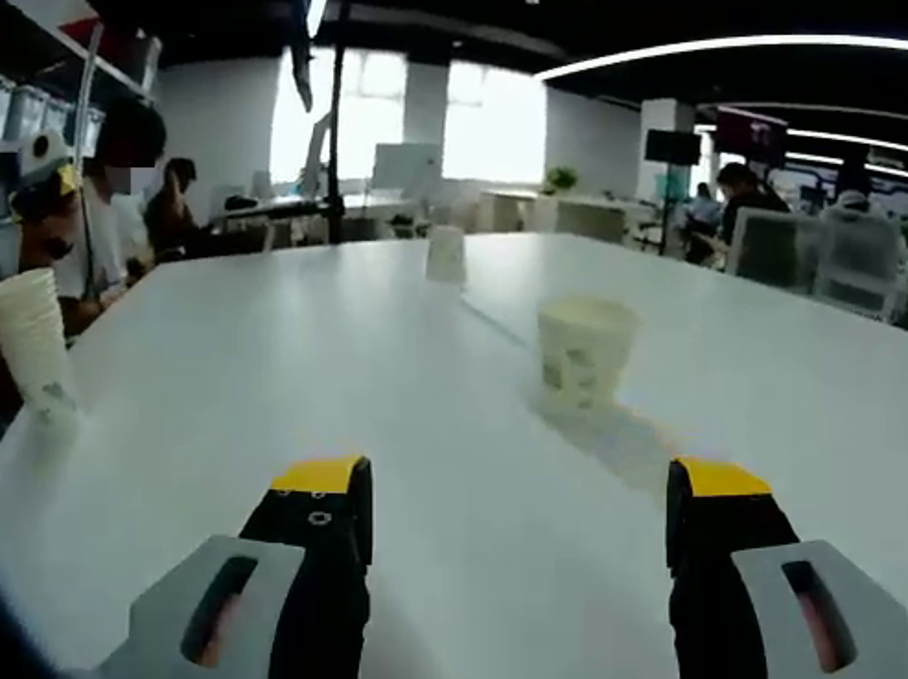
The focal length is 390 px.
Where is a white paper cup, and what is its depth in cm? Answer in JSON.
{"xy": [586, 332], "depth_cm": 23.4}
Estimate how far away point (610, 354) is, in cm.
24.3
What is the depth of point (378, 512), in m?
0.176
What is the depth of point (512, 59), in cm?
506.8
